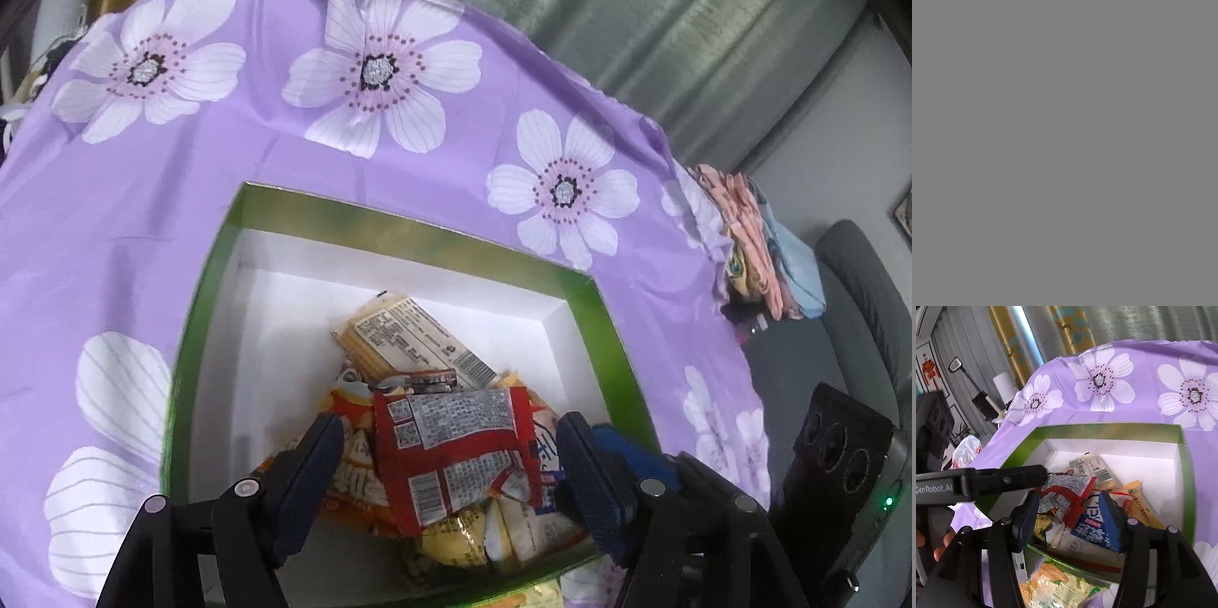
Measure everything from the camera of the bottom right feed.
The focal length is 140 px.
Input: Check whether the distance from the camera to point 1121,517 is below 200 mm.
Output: Yes
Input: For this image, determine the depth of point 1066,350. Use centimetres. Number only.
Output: 75.8
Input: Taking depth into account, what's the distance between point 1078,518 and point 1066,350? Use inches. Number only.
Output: 39.2
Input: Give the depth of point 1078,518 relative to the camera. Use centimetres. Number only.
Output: 13.0
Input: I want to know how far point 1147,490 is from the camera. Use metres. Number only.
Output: 0.178
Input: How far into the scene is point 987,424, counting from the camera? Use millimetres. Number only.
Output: 1726
